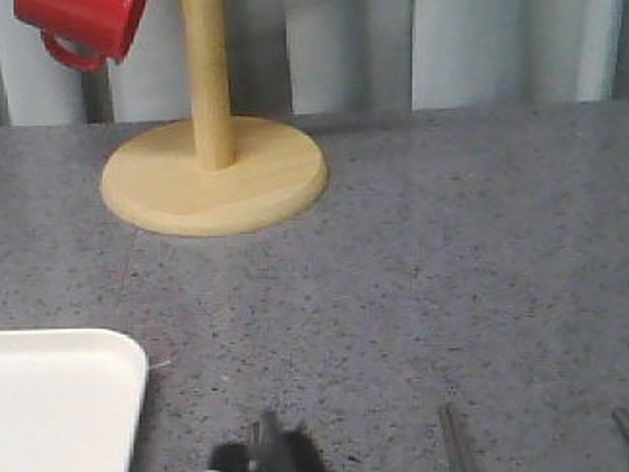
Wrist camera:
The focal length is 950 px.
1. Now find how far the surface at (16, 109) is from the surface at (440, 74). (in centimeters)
31.9cm
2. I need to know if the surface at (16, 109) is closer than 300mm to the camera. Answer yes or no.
no
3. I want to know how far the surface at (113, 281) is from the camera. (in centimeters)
53.0cm
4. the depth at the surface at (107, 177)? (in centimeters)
61.4cm
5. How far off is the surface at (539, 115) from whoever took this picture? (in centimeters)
69.7cm
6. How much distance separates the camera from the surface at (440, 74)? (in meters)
0.703m
